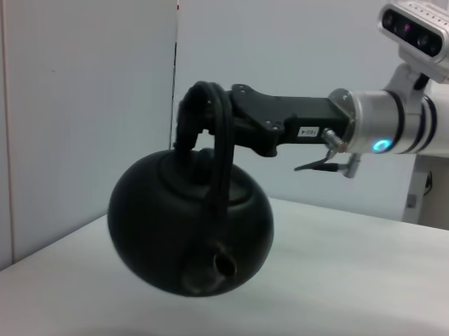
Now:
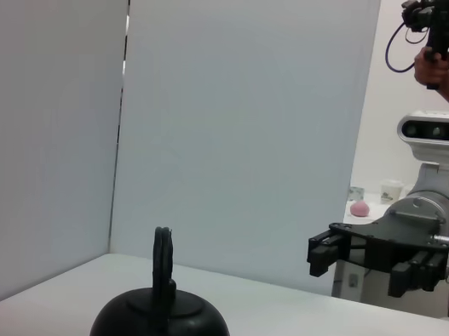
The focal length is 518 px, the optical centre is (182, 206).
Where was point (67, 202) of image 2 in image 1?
[129, 132]
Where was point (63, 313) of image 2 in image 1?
hidden
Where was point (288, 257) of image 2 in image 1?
[356, 181]
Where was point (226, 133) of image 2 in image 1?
[291, 51]
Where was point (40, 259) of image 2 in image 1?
[106, 190]
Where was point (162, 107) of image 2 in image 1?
[222, 25]
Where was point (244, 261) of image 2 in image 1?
[309, 187]
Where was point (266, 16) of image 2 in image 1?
out of view
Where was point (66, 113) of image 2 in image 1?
[125, 37]
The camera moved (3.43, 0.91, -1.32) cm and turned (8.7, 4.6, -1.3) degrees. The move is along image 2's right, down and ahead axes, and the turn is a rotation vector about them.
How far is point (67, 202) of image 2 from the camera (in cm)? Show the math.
Same point in image 1: (129, 132)
Lens distortion: small
Without the rotation = (129, 132) rotated by (-8.7, -4.6, 1.3) degrees = (88, 209)
Shift in x = 88 - 67 = 21 px
Pixels from centre = 88 - 182 = -94 px
Depth = (focal length × move right - pixels from centre × move ahead) / shift = (518 × 3.43 - (-94) × (-1.32)) / 21 = (1776.74 - 124.08) / 21 = 1652.66 / 21 = 78.7 cm
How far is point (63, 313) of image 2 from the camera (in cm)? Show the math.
Same point in image 1: hidden, so can't triangulate
Depth ≈ 65.6 cm
